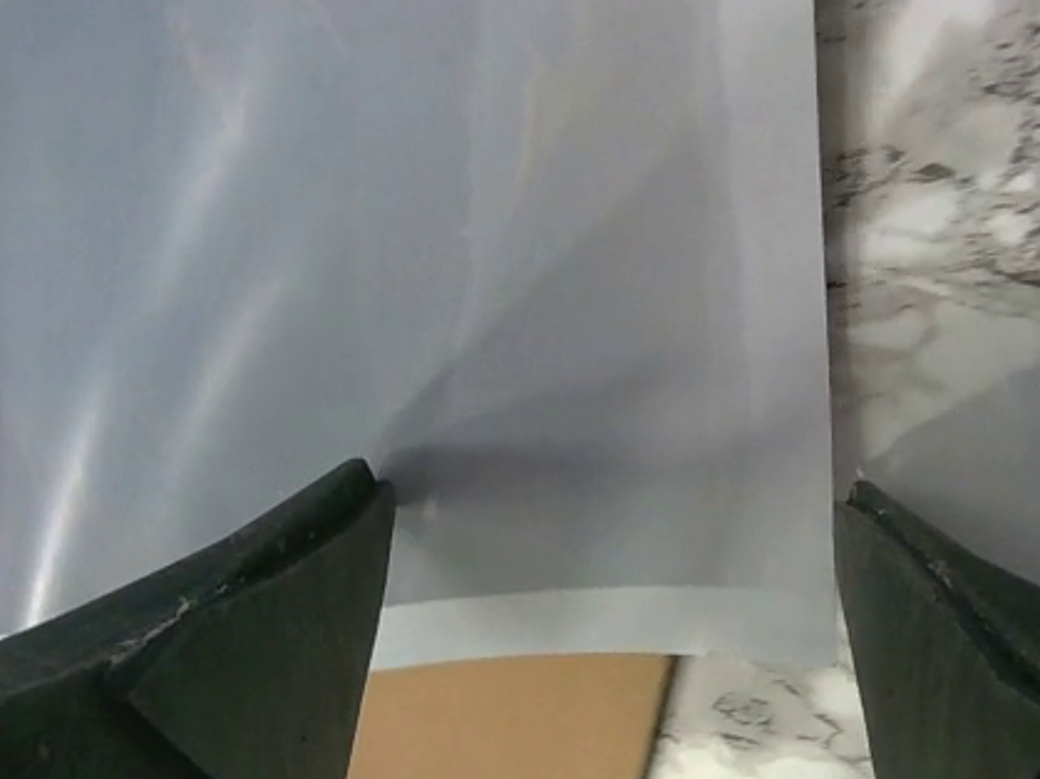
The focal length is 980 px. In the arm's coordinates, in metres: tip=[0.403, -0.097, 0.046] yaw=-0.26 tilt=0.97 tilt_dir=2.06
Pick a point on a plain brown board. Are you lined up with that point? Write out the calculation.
Plain brown board: pixel (497, 772)
Where the gripper would land, going straight down: (693, 475)
Offset right in the image ≈ -0.076 m
Offset up in the image ≈ -0.098 m
Image right, in the arm's axes = (cos(yaw), sin(yaw)) = (cos(-0.26), sin(-0.26)) = (0.966, -0.257)
Image up, in the arm's axes = (-sin(yaw), cos(yaw)) = (0.257, 0.966)
Move = offset right × image right + offset up × image up = -0.076 × (0.966, -0.257) + (-0.098) × (0.257, 0.966) = (-0.099, -0.075) m
Target = tip + move = (0.403, -0.097) + (-0.099, -0.075) = (0.304, -0.172) m
Length of the move = √((-0.099)² + (-0.075)²) = 0.124 m
Lined up (within 0.02 m)? 0.124 ≥ 0.02, so no
